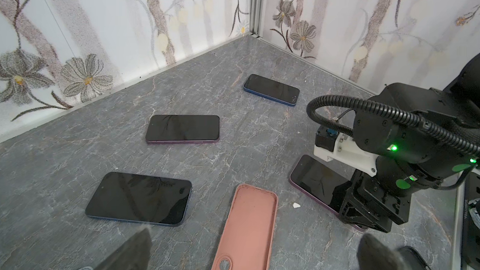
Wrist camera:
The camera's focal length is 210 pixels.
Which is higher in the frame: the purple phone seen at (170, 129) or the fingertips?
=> the purple phone seen at (170, 129)
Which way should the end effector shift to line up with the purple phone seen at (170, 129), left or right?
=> left
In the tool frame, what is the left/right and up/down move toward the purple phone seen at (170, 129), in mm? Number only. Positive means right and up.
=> (-168, -122)
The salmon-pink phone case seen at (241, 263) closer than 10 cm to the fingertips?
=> no
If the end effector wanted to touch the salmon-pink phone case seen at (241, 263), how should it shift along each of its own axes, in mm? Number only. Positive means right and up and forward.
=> (-15, -211, 118)
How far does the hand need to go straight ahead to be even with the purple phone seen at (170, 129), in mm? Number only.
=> 324
